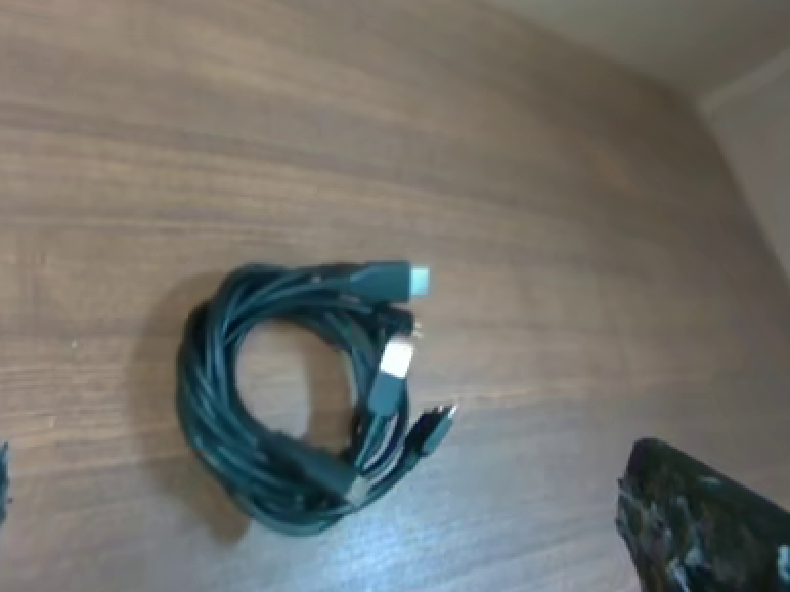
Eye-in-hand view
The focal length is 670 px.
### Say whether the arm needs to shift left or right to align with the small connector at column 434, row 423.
right

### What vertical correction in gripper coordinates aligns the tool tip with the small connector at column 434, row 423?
13 cm down

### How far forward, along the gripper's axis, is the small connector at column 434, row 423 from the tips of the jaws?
15 cm

